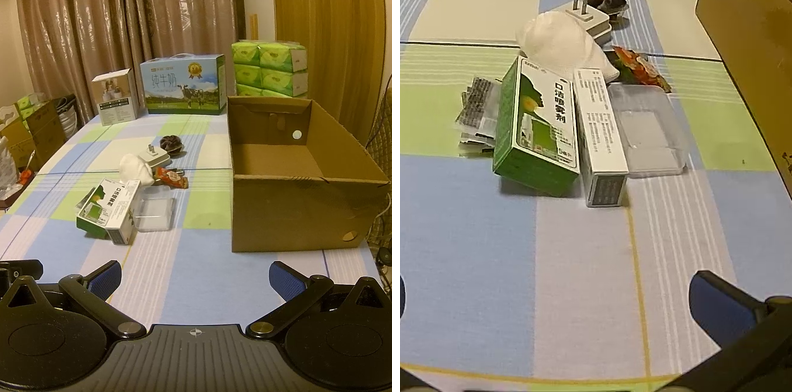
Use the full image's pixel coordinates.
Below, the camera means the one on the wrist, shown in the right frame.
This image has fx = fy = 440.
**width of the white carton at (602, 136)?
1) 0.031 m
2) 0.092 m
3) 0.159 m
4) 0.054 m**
1

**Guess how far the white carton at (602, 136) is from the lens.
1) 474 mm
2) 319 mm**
2

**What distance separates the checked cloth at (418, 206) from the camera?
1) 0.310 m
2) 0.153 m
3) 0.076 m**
1

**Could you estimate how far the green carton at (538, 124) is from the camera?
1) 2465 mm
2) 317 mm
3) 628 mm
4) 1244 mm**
2

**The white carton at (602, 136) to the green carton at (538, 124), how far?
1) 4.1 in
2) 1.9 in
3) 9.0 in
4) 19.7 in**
2

